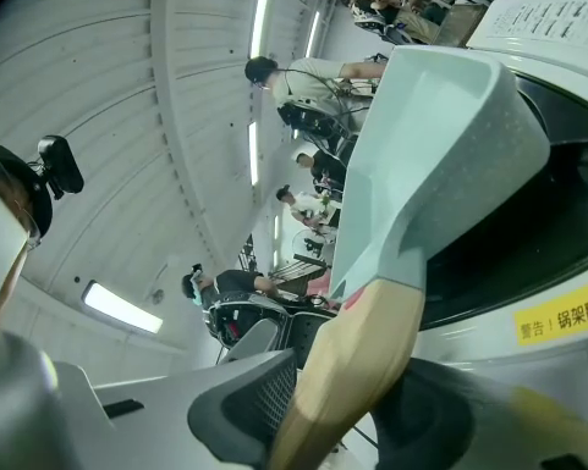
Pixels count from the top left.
<question>I need the actual distance from the point at (234, 127) to the point at (320, 175), not the on-screen one.</question>
<answer>about 1.86 meters</answer>
<question>Could you figure out which of the point at (201, 131) and the point at (234, 127) is farther away?</question>
<answer>the point at (234, 127)</answer>
<question>So how far away from us is the point at (191, 250) in this picture?</question>
<answer>about 3.18 meters</answer>
<question>How far back from the lens is the point at (182, 116)?</question>
<answer>about 2.09 meters</answer>
<question>What's the z-distance of the point at (199, 326) from the camera?</question>
<answer>about 3.53 meters</answer>
